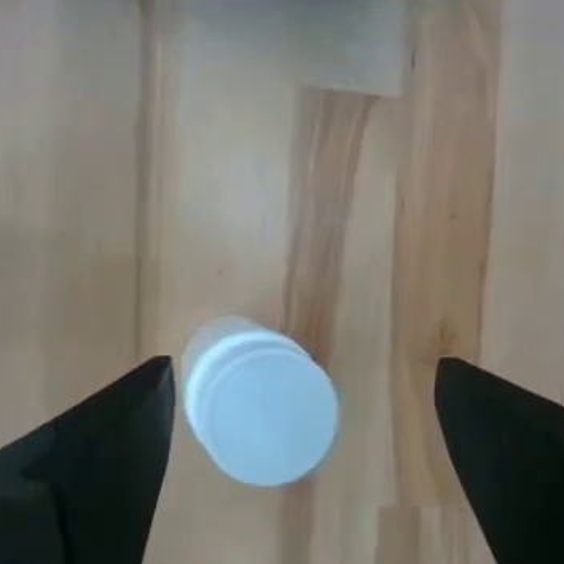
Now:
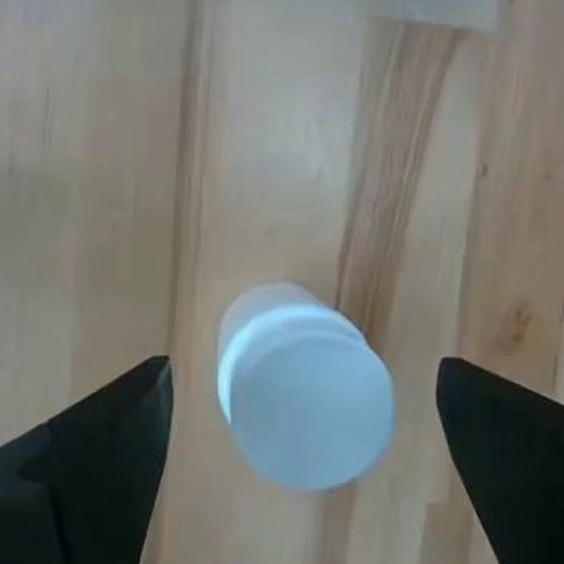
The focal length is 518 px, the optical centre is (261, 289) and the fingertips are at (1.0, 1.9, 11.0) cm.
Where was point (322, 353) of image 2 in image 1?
[276, 368]
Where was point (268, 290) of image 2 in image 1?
[224, 321]
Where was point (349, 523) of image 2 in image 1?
[309, 524]
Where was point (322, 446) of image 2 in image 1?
[279, 444]
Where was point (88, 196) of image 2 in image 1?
[54, 249]
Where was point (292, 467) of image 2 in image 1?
[255, 463]
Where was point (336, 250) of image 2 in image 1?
[281, 285]
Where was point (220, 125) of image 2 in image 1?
[174, 179]
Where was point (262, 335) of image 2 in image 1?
[225, 354]
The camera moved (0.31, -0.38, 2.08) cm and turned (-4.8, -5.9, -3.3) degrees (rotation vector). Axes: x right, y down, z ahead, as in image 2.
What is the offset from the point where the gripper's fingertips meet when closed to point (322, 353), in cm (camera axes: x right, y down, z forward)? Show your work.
Match in image 1: (276, 368)
Lens distortion: small
Corrected for the turn = (276, 368) rotated by (4.8, 5.9, 3.3) degrees = (326, 327)
Disparity in y = 327 - 353 = -26 px
Pixels from centre = 327 - 289 = 38 px
Depth = (focal length * move down - pixels from centre * move ahead) / disparity = (518 * (-0.38) - 38 * 2.08) / (-26) = (-196.84 - 79.04) / (-26) = -275.88 / (-26) = 10.6 cm
Right of the camera = (x - centre x) * depth / focal length = (322 - 261) * 10.6 / 518 = 1.2 cm
Down from the camera = (y - centre y) * depth / focal length = (353 - 289) * 10.6 / 518 = 1.3 cm
From the fingertips = (right, down, depth) - fingertips = (1.2, 1.3, 10.6) - (1.0, 1.9, 11.0) = (0.2, -0.6, -0.4) cm
Between the fingers? yes
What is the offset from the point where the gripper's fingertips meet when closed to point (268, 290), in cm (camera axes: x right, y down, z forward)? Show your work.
Match in image 1: (224, 321)
Lens distortion: small, but there's too little parallax to triangulate reliably
Estimated depth ~ 16.3 cm
Right of the camera = (x - centre x) * depth / focal length = (268 - 261) * 16.3 / 518 = 0.2 cm
Down from the camera = (y - centre y) * depth / focal length = (290 - 289) * 16.3 / 518 = 0.0 cm
From the fingertips = (right, down, depth) - fingertips = (0.2, 0.0, 16.3) - (1.0, 1.9, 11.0) = (-0.8, -1.9, 5.3) cm
Between the fingers? no
